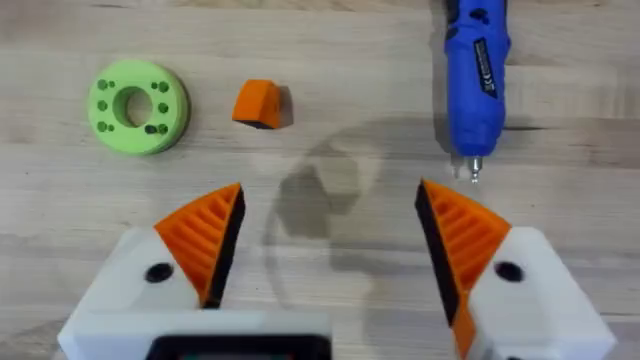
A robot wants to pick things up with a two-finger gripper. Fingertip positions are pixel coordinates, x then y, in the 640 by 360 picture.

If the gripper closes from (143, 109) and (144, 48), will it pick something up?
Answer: Yes

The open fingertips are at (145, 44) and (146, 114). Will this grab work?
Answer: Yes

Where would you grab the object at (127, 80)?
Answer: [[143, 106], [154, 53]]

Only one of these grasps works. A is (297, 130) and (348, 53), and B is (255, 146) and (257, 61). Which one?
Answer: B

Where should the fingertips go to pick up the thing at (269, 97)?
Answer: [[230, 101], [283, 102]]

